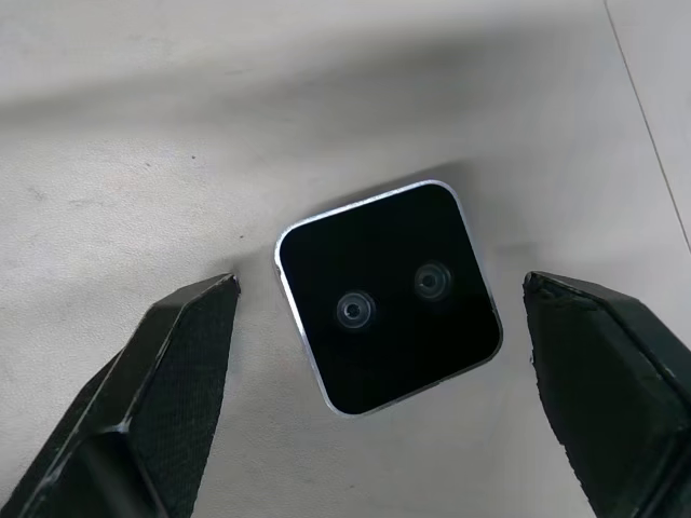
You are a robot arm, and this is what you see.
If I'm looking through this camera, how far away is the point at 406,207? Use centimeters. 10.8cm.
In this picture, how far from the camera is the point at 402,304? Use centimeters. 10.3cm.
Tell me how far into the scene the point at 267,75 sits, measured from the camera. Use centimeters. 11.2cm.
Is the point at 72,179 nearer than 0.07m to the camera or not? No.
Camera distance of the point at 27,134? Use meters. 0.099m.
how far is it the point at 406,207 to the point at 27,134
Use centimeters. 9.1cm.
